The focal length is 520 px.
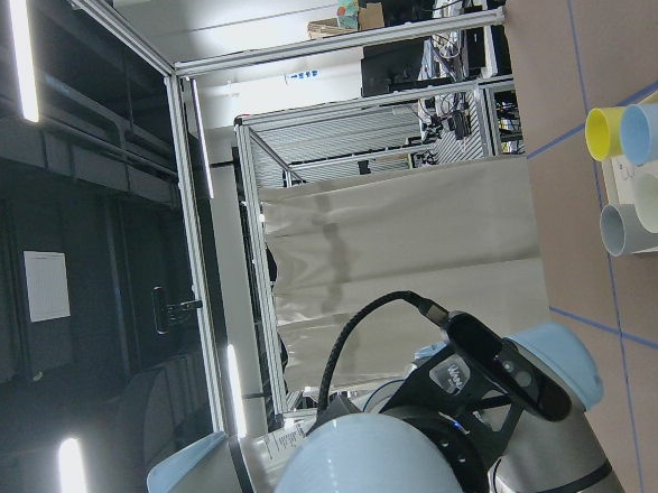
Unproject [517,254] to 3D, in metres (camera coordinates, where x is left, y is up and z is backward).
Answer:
(-0.686, -0.031, -1.885)

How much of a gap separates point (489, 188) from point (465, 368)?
1.64 metres

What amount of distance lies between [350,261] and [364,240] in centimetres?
9.9

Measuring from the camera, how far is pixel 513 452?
0.40 meters

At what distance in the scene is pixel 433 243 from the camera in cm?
192.4

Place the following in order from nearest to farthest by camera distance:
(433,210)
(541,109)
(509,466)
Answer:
(509,466)
(541,109)
(433,210)

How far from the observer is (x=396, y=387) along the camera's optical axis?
0.39 metres

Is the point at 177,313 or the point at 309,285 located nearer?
the point at 177,313

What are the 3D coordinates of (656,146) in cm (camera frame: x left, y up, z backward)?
(-39.5, 12.1, -62.0)

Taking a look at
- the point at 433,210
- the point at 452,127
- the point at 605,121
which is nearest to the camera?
the point at 605,121

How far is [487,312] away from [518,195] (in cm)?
43.9

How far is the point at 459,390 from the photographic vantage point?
1.165 ft

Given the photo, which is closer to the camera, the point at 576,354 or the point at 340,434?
the point at 340,434

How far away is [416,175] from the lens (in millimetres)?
1917

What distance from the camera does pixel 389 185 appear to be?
1.93 meters

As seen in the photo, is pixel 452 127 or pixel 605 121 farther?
pixel 452 127

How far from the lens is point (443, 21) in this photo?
4.429 feet

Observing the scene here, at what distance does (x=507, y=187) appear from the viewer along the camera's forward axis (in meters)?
1.88

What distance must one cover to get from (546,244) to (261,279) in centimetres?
106.6

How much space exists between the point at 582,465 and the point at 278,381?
1.72 m

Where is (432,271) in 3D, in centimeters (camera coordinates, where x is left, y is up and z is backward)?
(-38.4, -9.4, -192.7)

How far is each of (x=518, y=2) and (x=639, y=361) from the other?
0.87 meters

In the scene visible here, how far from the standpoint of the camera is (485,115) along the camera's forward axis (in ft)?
6.33
